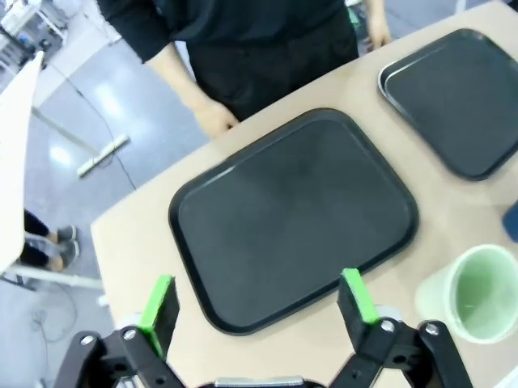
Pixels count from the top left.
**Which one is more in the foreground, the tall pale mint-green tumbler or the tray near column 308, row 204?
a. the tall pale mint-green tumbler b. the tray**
a.

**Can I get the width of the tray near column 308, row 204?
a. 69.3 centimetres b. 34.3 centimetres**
b.

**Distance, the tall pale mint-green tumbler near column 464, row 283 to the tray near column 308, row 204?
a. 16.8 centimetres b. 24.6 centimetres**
b.

